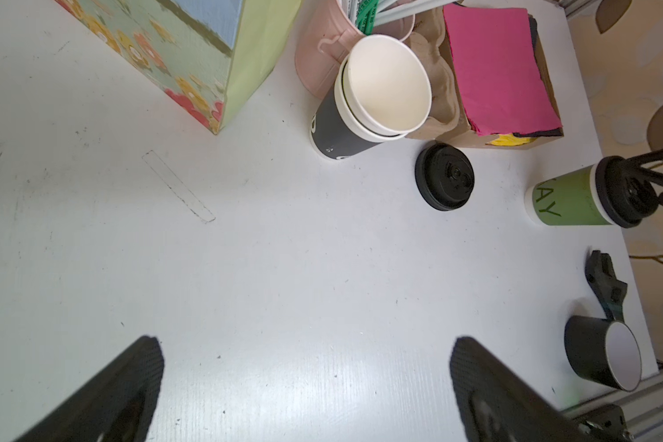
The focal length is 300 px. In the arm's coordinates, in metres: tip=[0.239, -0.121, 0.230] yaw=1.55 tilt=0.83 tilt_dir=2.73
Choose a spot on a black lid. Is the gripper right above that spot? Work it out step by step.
Black lid: at (443, 166)
Going straight down, the gripper lands at: (219, 306)
Gap right in the picture ≈ 0.275 m
Gap up in the picture ≈ 0.158 m
Picture right, in the arm's axes = (cos(yaw), sin(yaw)) = (cos(1.55), sin(1.55)) = (0.021, 1.000)
Picture up, in the arm's axes = (-sin(yaw), cos(yaw)) = (-1.000, 0.021)
Move = gap right * picture right + gap up * picture up = 0.275 * (0.021, 1.000) + 0.158 * (-1.000, 0.021) = (-0.152, 0.278) m
Goal = tip + move = (0.239, -0.121) + (-0.152, 0.278) = (0.087, 0.157) m
Distance to move = sqrt((-0.152)^2 + 0.278^2) = 0.317 m
Lined up (within 0.02 m)? 0.317 >= 0.02, so no
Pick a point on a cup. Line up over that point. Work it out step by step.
Cup: at (331, 35)
Going straight down, the gripper lands at: (219, 306)
Gap right in the picture ≈ 0.078 m
Gap up in the picture ≈ 0.243 m
Picture right, in the arm's axes = (cos(yaw), sin(yaw)) = (cos(1.55), sin(1.55)) = (0.021, 1.000)
Picture up, in the arm's axes = (-sin(yaw), cos(yaw)) = (-1.000, 0.021)
Move = gap right * picture right + gap up * picture up = 0.078 * (0.021, 1.000) + 0.243 * (-1.000, 0.021) = (-0.241, 0.083) m
Goal = tip + move = (0.239, -0.121) + (-0.241, 0.083) = (-0.002, -0.038) m
Distance to move = sqrt((-0.241)^2 + 0.083^2) = 0.255 m
Lined up already (within 0.02 m)? 0.255 >= 0.02, so no
